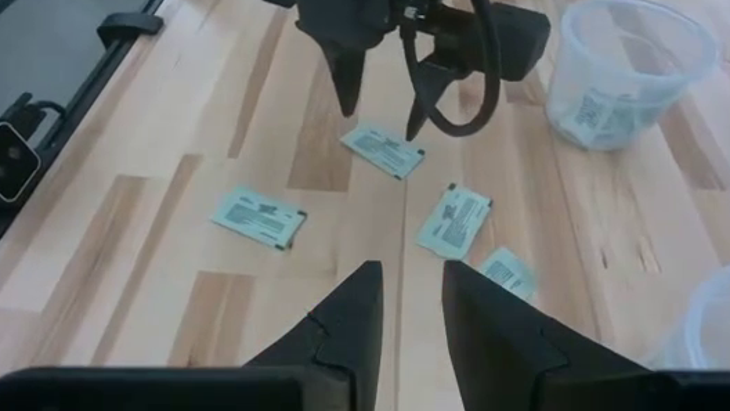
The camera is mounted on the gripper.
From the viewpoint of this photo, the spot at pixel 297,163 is 0.355 m away.
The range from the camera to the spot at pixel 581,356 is 0.062 m.
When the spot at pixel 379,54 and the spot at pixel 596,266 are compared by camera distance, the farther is the spot at pixel 379,54.
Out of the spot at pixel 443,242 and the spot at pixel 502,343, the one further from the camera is the spot at pixel 443,242.
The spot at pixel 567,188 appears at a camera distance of 0.344 m.
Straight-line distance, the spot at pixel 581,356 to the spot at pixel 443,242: 0.251 m.
